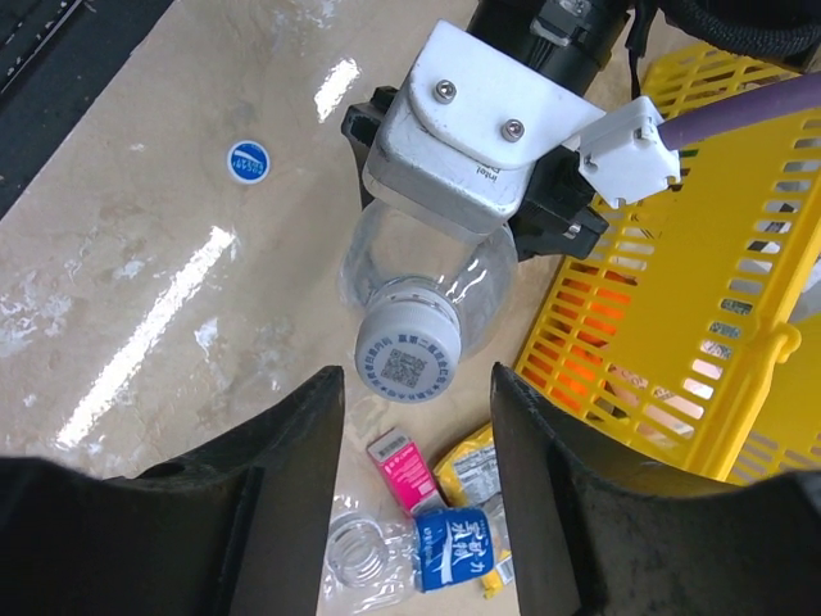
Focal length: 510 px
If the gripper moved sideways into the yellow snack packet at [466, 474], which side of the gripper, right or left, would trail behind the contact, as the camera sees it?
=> Left
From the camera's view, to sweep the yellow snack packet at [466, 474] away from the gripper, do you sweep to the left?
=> No
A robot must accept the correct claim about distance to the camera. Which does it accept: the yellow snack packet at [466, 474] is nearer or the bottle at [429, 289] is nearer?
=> The bottle is nearer
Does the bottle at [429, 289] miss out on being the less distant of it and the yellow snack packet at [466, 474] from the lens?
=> No
